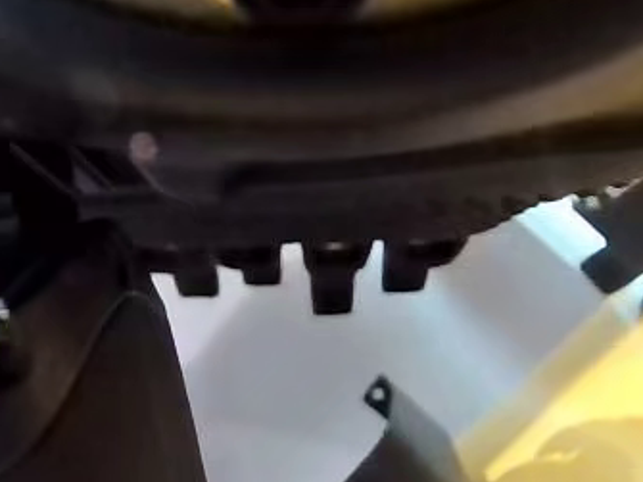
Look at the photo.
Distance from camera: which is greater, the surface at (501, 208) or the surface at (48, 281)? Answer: The surface at (501, 208)
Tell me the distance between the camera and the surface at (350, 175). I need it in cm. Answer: ~6.5 cm
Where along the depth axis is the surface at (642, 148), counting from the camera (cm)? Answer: ~7.2 cm
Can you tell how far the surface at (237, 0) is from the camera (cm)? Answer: ~5.4 cm
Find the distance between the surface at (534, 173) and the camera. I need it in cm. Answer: ~7.1 cm
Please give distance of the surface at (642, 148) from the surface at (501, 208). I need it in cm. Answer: ~1.5 cm
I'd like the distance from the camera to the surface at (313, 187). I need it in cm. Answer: ~6.6 cm
